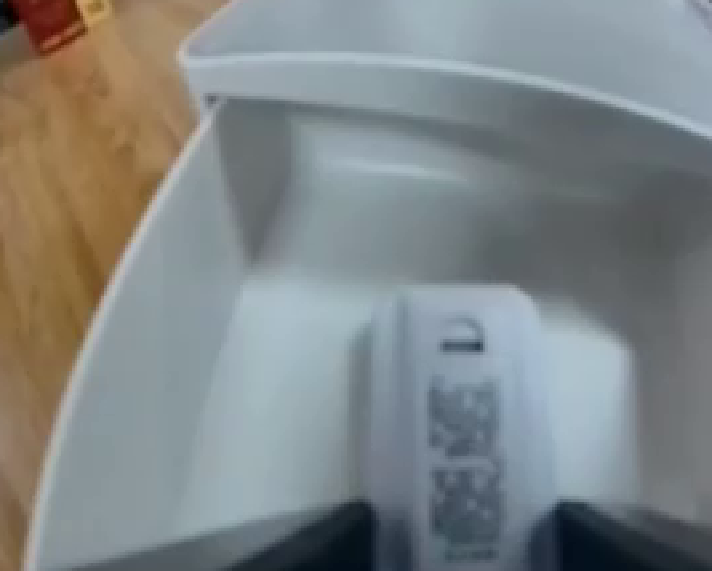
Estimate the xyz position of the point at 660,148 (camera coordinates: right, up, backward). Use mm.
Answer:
(71, 35, -77)

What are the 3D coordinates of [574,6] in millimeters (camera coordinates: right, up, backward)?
(78, 112, -125)

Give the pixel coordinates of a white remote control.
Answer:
(462, 478)

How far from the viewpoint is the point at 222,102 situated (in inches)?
4.34

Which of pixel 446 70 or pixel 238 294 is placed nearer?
pixel 446 70

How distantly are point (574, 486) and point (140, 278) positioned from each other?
13.3cm

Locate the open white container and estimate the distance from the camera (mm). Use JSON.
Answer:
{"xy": [137, 398], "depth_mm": 96}

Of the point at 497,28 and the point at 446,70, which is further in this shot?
the point at 497,28

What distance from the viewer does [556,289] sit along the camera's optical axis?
13.0 cm

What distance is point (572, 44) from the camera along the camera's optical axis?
0.109 metres

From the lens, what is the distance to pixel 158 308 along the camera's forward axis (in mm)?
102

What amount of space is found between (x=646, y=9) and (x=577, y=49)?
0.230ft

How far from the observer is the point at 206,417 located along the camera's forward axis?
4.99 inches

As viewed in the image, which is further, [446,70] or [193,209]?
[193,209]

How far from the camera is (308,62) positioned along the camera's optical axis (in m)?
0.092

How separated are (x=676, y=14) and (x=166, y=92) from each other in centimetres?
29.9

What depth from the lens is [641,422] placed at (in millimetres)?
103

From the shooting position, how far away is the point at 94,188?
0.710 feet

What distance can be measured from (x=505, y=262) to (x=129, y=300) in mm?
115
